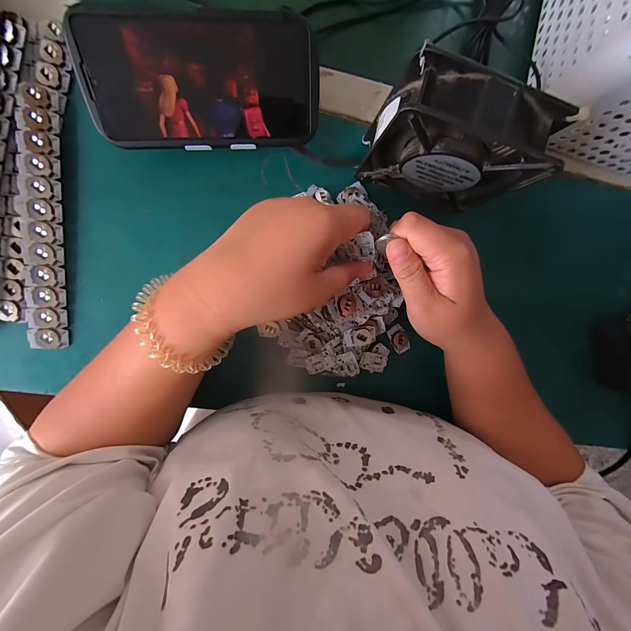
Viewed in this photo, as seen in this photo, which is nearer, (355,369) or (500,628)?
(500,628)

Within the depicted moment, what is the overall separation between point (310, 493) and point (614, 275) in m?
0.415

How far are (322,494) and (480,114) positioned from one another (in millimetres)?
251

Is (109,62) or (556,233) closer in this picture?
(109,62)

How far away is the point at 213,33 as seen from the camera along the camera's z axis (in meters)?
0.211

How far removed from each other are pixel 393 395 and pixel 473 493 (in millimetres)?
190

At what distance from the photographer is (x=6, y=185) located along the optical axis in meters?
0.249

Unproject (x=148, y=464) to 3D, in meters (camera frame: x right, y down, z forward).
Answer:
(-0.121, 0.108, 0.215)

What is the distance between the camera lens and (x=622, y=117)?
258 millimetres

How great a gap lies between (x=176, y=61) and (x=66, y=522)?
0.295m

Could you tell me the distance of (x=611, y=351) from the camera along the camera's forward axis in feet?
1.086

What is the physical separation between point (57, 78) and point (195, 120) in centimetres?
13.0

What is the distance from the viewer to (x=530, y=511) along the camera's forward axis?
190 mm

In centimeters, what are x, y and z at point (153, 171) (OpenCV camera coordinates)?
(-14.9, -13.2, 27.1)

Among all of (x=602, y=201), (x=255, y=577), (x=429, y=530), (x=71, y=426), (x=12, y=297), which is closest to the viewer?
(x=255, y=577)

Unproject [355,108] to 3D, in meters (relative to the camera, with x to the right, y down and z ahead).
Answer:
(0.039, -0.204, 0.291)

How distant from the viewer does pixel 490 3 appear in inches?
11.61

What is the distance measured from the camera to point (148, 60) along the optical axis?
0.215 meters

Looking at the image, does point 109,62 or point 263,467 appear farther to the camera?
point 109,62

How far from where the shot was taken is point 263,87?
0.768 feet

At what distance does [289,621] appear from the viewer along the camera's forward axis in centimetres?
13.4

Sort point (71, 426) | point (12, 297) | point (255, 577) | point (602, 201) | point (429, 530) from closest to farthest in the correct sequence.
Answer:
point (255, 577) < point (429, 530) < point (71, 426) < point (12, 297) < point (602, 201)

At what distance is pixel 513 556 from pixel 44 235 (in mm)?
406
